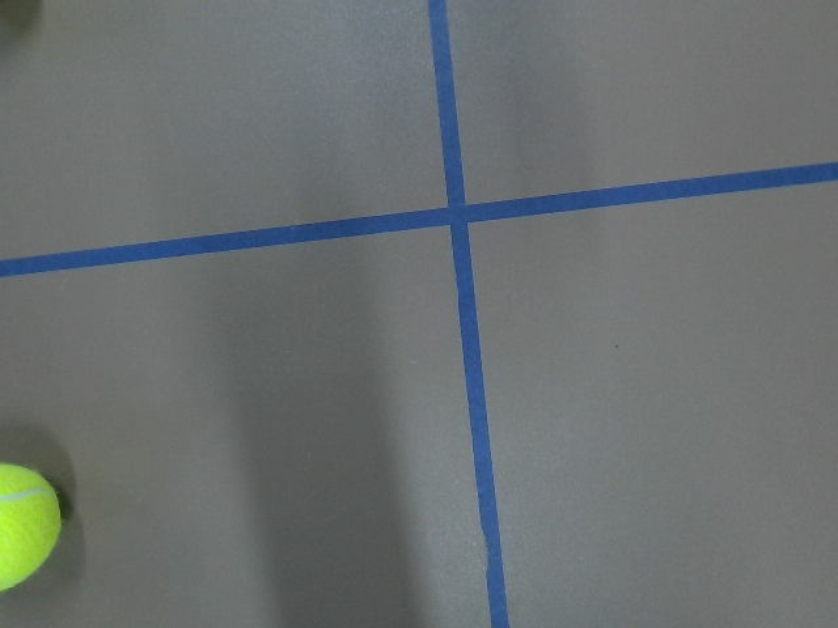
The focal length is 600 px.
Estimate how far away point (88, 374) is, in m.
0.362
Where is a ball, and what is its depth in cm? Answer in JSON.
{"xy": [21, 523], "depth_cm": 31.6}
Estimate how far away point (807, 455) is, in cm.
33.9
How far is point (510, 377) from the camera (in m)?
0.347
